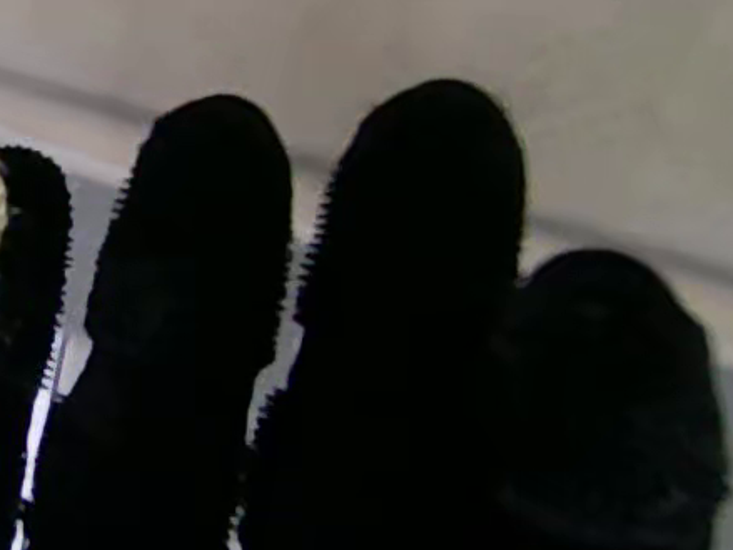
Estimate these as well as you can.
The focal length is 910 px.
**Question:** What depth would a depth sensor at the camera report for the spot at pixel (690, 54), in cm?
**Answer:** 17.6

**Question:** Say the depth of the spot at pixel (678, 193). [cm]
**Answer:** 18.6

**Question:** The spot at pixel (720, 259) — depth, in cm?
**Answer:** 19.0

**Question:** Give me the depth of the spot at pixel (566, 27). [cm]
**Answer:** 17.6

